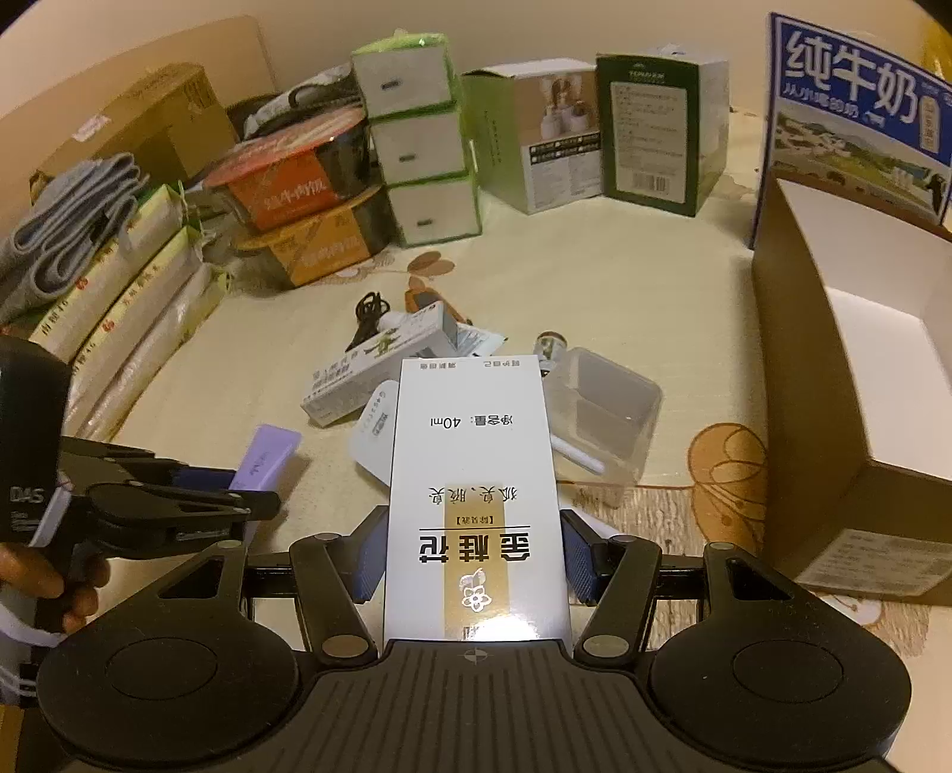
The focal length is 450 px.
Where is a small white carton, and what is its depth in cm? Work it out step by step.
Pixel: (474, 543)
Opposite edges: (390, 497), (557, 501)
Apparent size = sqrt((557 - 390)^2 + (501 - 497)^2) = 167 px
True size: about 5.1 cm
Distance from the camera = focal length * true size / apparent size = 450 * 5.1 / 167 = 13.7 cm
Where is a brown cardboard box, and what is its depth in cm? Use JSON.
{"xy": [834, 538], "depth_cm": 14.6}
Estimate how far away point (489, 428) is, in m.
0.149
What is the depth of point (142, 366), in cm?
42.4
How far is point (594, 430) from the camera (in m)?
0.225
